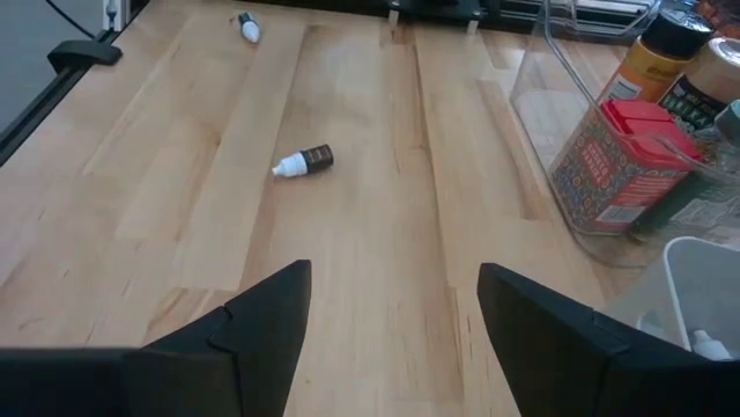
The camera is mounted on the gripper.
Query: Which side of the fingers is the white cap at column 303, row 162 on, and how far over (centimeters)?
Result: About 6.1 cm to the left, I think.
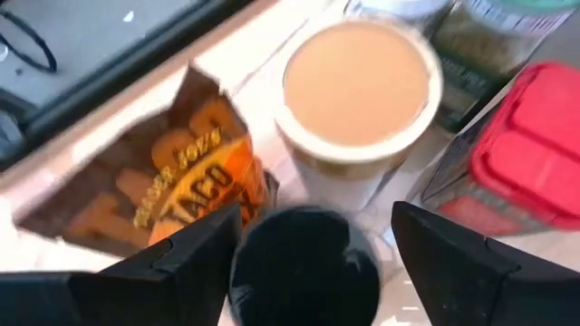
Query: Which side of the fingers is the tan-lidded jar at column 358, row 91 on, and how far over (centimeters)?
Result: About 1.3 cm to the right, I think.
